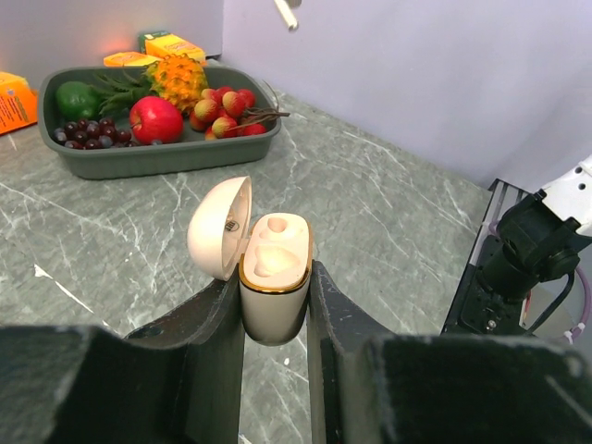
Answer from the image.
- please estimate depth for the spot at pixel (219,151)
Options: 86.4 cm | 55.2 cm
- 55.2 cm
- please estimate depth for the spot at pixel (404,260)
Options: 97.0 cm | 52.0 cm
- 52.0 cm
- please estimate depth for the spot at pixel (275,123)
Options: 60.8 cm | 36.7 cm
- 60.8 cm
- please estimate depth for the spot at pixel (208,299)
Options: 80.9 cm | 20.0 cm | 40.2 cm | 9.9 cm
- 9.9 cm
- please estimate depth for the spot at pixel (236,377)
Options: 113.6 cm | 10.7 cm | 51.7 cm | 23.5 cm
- 10.7 cm
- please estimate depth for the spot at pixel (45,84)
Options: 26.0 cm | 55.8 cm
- 55.8 cm
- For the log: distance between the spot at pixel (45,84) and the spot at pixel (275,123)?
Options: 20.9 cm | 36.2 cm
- 36.2 cm
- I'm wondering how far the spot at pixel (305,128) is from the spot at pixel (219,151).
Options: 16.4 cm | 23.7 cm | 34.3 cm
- 23.7 cm
